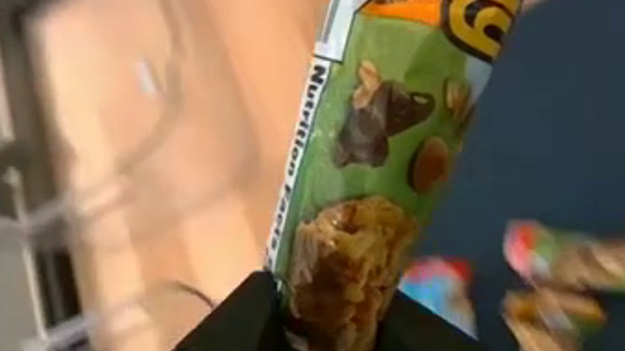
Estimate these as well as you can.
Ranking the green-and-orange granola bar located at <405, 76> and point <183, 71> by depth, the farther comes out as point <183, 71>.
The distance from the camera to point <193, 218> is 0.382 m.
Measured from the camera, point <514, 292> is 0.299 m away.
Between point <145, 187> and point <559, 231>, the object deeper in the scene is point <145, 187>.
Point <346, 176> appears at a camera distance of 0.083 m.
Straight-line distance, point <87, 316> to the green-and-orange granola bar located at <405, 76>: 0.371 m.
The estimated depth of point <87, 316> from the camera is 0.394 m.
